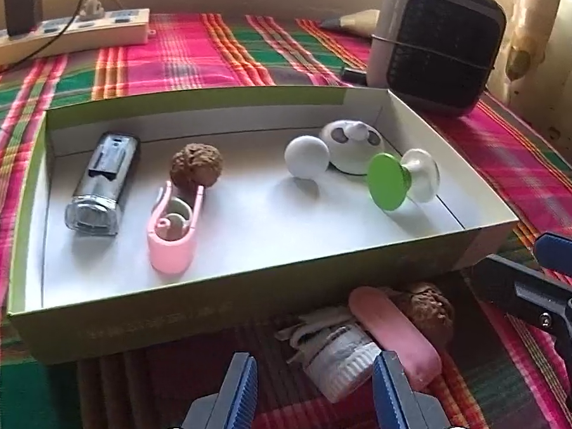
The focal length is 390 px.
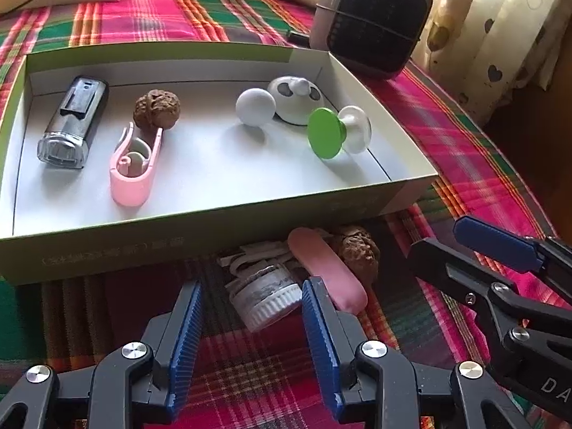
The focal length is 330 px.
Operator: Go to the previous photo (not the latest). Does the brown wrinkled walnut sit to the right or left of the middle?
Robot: left
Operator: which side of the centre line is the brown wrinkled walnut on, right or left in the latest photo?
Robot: left
